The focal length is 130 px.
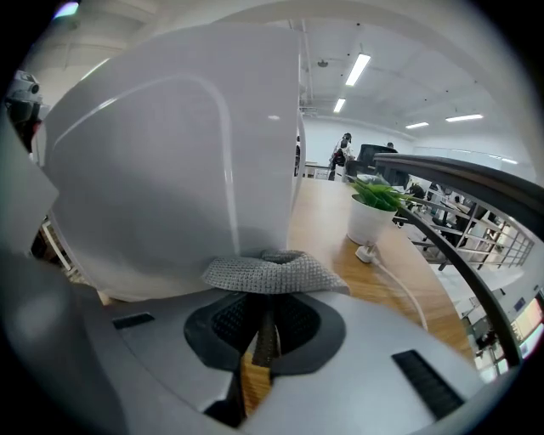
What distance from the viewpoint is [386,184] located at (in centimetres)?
23.8

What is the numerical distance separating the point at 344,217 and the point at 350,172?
0.872 meters

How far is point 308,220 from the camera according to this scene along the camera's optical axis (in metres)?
0.367

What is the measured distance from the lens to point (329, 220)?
369 millimetres

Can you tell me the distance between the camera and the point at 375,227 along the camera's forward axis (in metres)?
0.220

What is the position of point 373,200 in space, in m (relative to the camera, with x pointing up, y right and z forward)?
(0.027, 0.191, 0.204)

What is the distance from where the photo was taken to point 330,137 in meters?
4.570

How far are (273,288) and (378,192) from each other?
240 millimetres

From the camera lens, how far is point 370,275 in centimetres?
18.7

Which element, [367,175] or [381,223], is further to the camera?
[367,175]

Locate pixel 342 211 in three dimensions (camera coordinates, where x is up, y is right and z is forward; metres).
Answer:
(0.012, 0.252, 0.428)

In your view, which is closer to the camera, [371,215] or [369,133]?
[371,215]

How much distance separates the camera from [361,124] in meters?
3.928

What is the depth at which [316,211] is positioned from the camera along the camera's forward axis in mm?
424

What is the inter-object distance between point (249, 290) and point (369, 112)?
6614 mm

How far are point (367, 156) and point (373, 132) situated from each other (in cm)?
544.3

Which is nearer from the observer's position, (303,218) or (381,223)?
(381,223)
